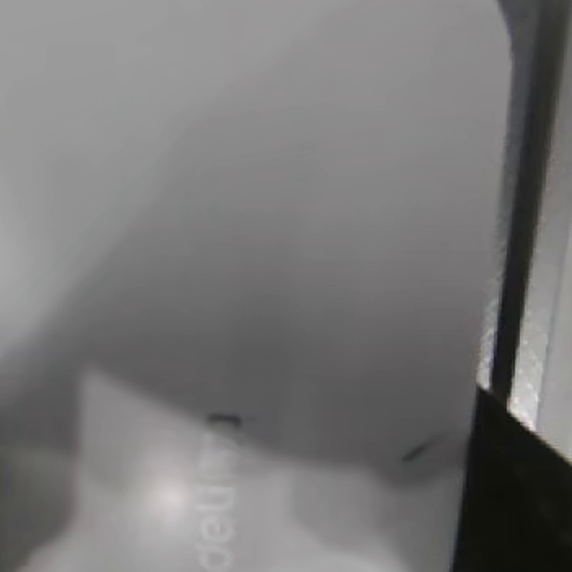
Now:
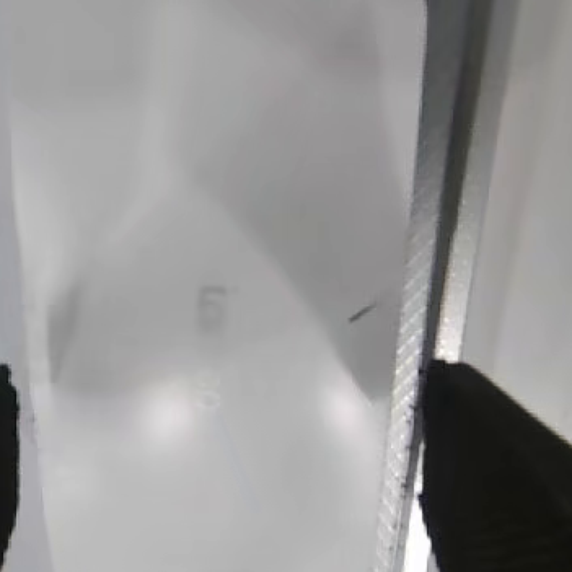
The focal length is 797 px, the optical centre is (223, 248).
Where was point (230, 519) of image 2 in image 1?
out of view
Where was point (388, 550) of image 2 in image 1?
out of view
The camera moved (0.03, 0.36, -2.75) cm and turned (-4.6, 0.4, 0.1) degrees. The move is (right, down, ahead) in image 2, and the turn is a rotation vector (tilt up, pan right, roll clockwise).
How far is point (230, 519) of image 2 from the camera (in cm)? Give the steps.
Same point in image 1: out of view, so can't triangulate
Depth by eye ≈ 15.1 cm
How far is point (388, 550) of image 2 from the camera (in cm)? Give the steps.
Same point in image 1: out of view, so can't triangulate
Depth by eye ≈ 18.6 cm
